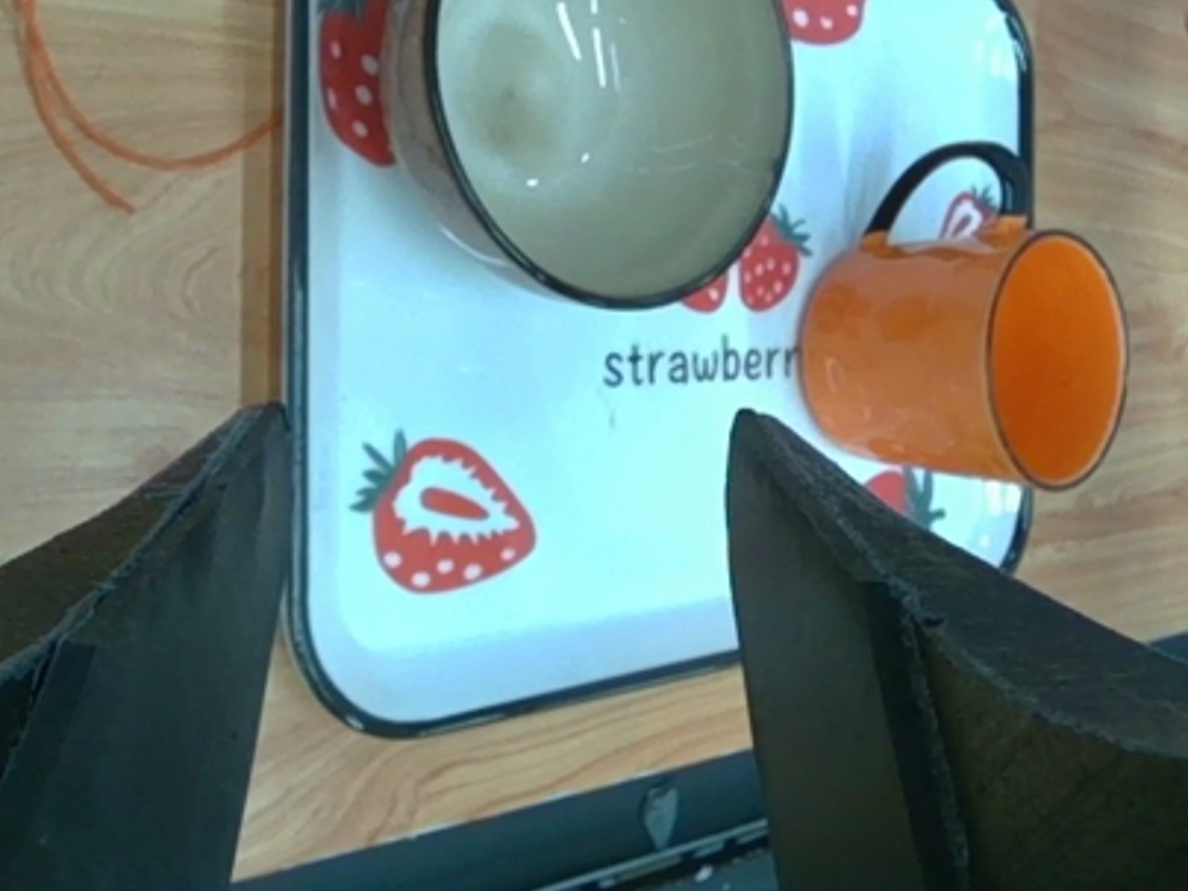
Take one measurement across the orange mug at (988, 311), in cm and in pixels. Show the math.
Physical size ≈ 11.1 cm
Endpoints: (818, 285), (1123, 332)
Apparent size = √((1123 − 818)² + (332 − 285)²) = 309 px
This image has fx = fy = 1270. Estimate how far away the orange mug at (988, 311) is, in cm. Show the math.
Depth = focal length × physical size ÷ apparent size = 1270 × 11.1 ÷ 309 = 45.6 cm
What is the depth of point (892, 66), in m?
0.517
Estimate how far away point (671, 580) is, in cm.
44.4
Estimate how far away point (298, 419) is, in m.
0.348
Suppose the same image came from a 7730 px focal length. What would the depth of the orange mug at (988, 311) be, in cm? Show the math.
Depth = focal length × physical size ÷ apparent size = 7730 × 11.1 ÷ 309 = 277.7 cm
